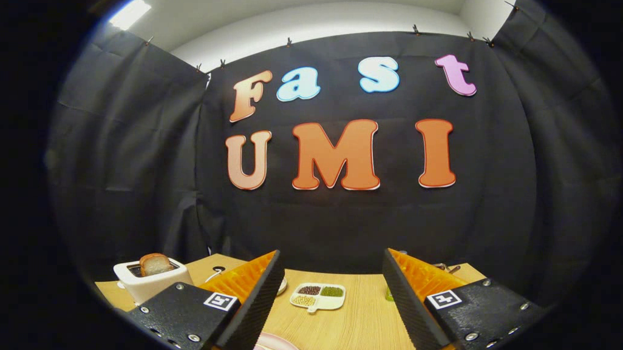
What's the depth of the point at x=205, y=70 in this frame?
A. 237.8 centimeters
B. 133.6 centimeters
B
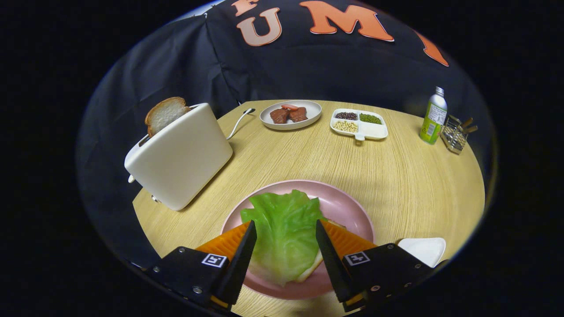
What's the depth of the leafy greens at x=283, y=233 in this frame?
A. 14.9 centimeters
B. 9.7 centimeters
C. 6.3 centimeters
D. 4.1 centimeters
A
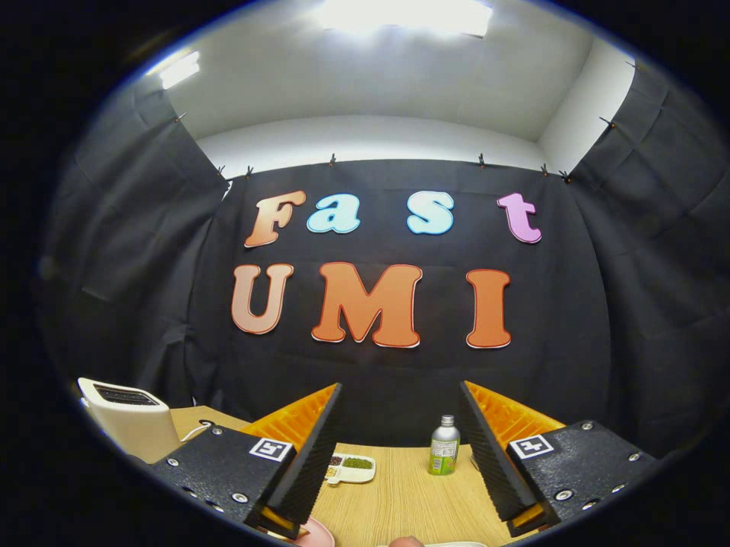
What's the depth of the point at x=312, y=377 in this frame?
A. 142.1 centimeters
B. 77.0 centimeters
B
